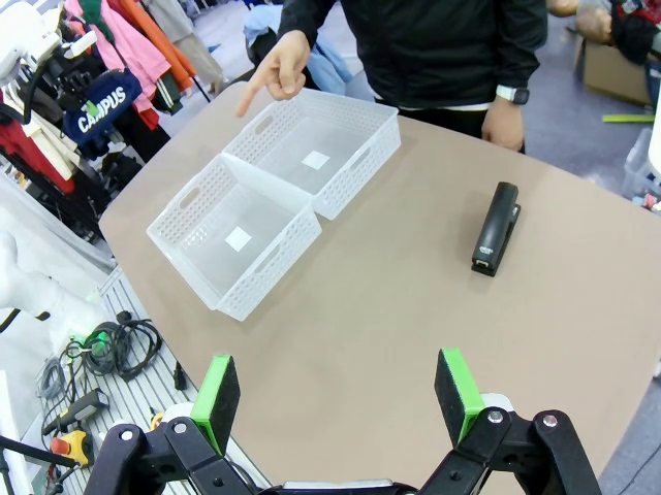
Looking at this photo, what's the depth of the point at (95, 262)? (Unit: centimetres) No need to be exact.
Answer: 212 cm.
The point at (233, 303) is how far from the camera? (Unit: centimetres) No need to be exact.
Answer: 52 cm.
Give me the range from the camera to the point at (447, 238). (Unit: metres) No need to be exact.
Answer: 0.51 m.
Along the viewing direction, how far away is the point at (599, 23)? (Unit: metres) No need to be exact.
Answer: 1.25 m.
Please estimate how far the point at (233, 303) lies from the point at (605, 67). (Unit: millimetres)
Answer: 2162 mm.
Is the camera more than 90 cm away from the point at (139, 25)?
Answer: Yes.
